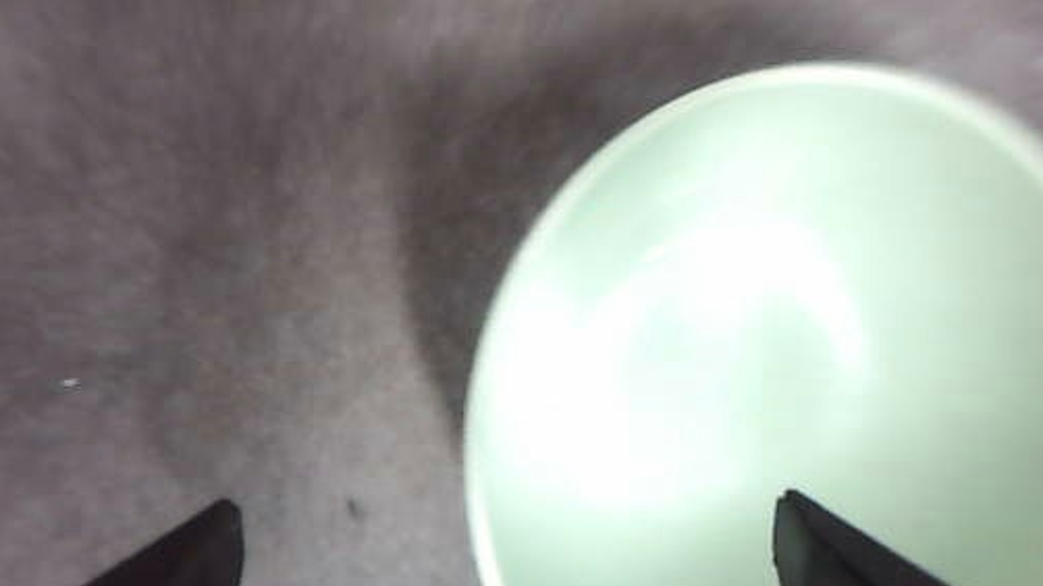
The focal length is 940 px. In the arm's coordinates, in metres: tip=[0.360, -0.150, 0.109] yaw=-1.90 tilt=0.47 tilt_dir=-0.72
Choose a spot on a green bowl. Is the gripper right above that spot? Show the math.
Green bowl: pixel (825, 279)
Spot straight below the gripper: (479, 489)
Gap right in the image ≈ 0.084 m
Gap up in the image ≈ 0.040 m
Image right, in the arm's axes = (cos(yaw), sin(yaw)) = (cos(-1.90), sin(-1.90)) = (-0.323, -0.946)
Image up, in the arm's axes = (-sin(yaw), cos(yaw)) = (0.946, -0.323)
Move = gap right × image right + gap up × image up = 0.084 × (-0.323, -0.946) + 0.040 × (0.946, -0.323) = (0.011, -0.092) m
Target = tip + move = (0.360, -0.150) + (0.011, -0.092) = (0.371, -0.242) m
Length of the move = √(0.011² + (-0.092)²) = 0.093 m
Lined up (within 0.02 m)? 0.093 ≥ 0.02, so no
